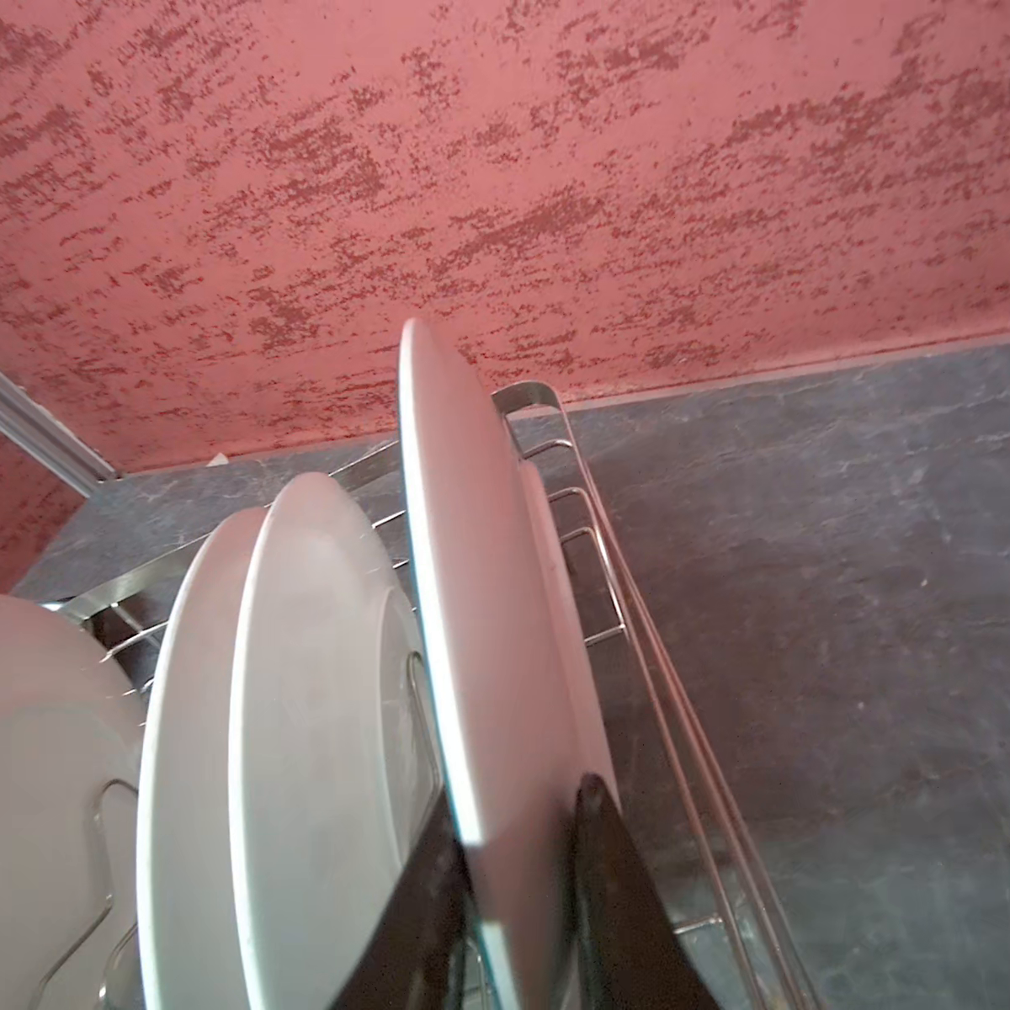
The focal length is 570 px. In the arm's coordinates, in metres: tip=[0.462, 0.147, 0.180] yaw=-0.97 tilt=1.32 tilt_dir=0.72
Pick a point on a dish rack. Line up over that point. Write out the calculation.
Dish rack: at (745, 916)
Spot straight below the gripper: (507, 815)
Gap right in the picture: about 0.019 m
Gap up in the picture: about 0.016 m (measured parallel to the ground, though from here the point appears below the landing spot)
Picture right, in the arm's axes = (cos(yaw), sin(yaw)) = (cos(-0.97), sin(-0.97)) = (0.565, -0.825)
Picture up, in the arm's axes = (-sin(yaw), cos(yaw)) = (0.825, 0.565)
Move = gap right * picture right + gap up * picture up = 0.019 * (0.565, -0.825) + 0.016 * (0.825, 0.565) = (0.024, -0.007) m
Goal = tip + move = (0.462, 0.147) + (0.024, -0.007) = (0.486, 0.140) m
Length of the move = sqrt(0.024^2 + (-0.007)^2) = 0.025 m
Lined up before the move (within 0.02 m)? 0.025 >= 0.02, so no
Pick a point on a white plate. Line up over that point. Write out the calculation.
White plate: at (183, 836)
Spot straight below the gripper: (507, 815)
Gap right in the picture: about -0.069 m
Gap up in the picture: about 0.005 m (measured parallel to the ground, though from here the point appears below the landing spot)
Picture right, in the arm's axes = (cos(yaw), sin(yaw)) = (cos(-0.97), sin(-0.97)) = (0.565, -0.825)
Picture up, in the arm's axes = (-sin(yaw), cos(yaw)) = (0.825, 0.565)
Move = gap right * picture right + gap up * picture up = -0.069 * (0.565, -0.825) + 0.005 * (0.825, 0.565) = (-0.035, 0.060) m
Goal = tip + move = (0.462, 0.147) + (-0.035, 0.060) = (0.427, 0.207) m
Length of the move = sqrt((-0.035)^2 + 0.060^2) = 0.069 m
Lined up before the move (within 0.02 m)? 0.069 >= 0.02, so no
